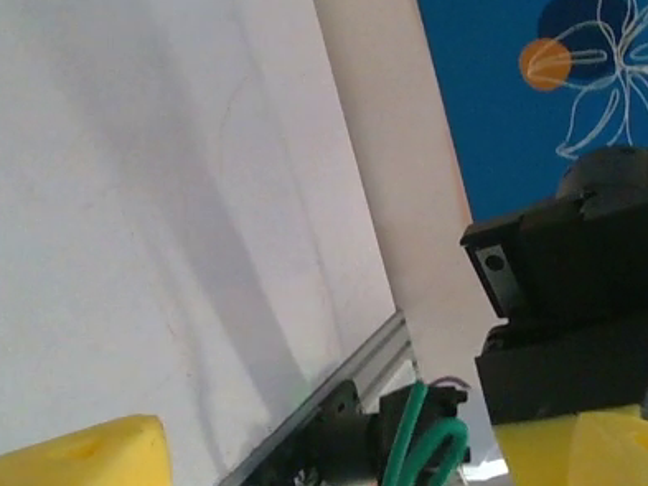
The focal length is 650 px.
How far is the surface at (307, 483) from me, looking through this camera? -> 57.5 centimetres
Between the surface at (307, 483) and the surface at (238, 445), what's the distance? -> 9.3 centimetres
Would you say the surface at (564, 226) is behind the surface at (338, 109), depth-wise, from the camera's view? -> no
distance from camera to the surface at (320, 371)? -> 65.8 centimetres
